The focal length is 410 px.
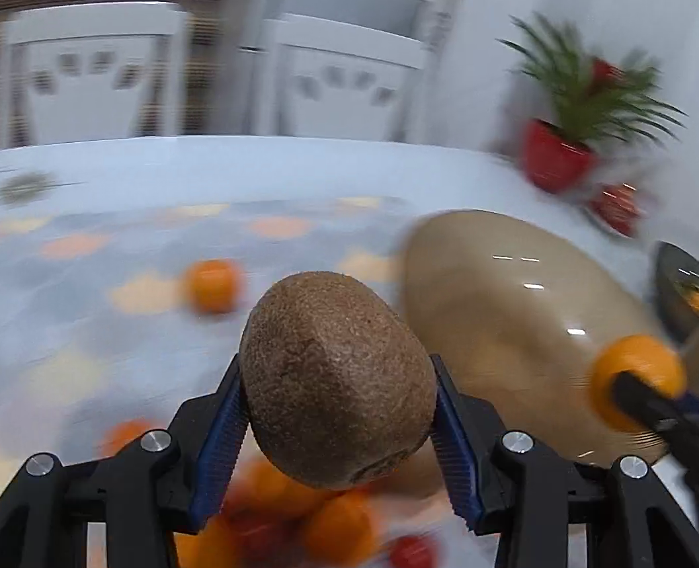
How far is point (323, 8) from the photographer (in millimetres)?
942

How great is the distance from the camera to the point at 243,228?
1.221ft

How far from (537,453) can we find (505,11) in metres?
0.881

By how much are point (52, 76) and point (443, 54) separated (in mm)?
841

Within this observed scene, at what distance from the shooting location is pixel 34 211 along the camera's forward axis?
32.7cm

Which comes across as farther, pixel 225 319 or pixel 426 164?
pixel 426 164

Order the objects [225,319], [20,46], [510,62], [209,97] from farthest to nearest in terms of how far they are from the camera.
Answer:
[209,97] → [510,62] → [20,46] → [225,319]

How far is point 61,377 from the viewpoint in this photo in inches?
8.31

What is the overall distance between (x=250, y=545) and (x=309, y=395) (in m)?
0.135

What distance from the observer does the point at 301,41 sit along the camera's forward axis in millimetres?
678

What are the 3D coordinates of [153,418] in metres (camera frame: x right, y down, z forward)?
(-0.117, 0.082, 0.217)

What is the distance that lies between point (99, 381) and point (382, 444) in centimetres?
21.7

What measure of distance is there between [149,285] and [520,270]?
33.6 cm

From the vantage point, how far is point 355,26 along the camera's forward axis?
700 mm

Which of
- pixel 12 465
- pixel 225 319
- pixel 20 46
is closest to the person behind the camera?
pixel 12 465

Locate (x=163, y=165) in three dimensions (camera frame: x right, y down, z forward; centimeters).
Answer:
(-22.5, -14.2, 44.6)

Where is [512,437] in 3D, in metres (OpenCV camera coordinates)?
(0.033, 0.032, 0.075)

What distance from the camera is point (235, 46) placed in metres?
1.037

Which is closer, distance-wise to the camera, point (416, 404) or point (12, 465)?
point (416, 404)

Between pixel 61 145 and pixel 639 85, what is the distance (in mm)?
977

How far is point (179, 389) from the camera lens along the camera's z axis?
238mm

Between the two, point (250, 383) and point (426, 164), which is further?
point (426, 164)

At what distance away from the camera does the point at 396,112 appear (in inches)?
33.38
